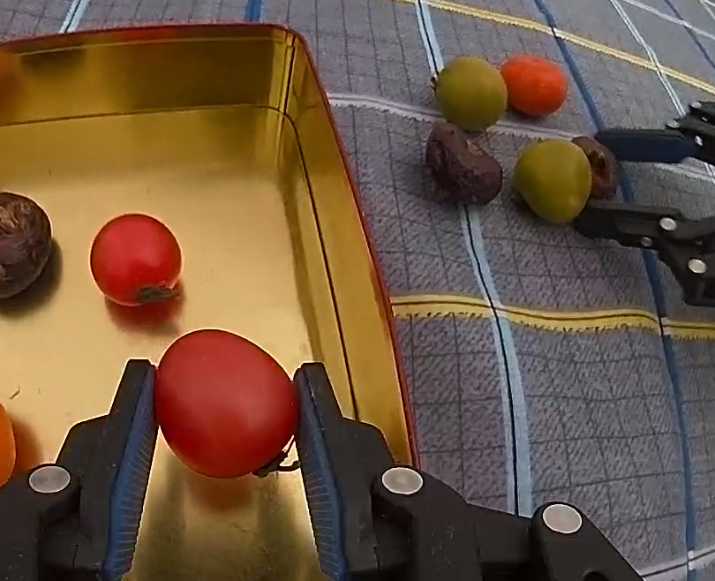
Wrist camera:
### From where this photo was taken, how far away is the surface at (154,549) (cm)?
14.5 cm

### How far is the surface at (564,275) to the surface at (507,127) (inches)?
3.4 in

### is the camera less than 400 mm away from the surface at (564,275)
yes

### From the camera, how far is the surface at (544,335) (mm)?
213 mm

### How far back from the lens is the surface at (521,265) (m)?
0.230 m

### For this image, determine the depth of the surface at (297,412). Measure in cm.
11.3 cm

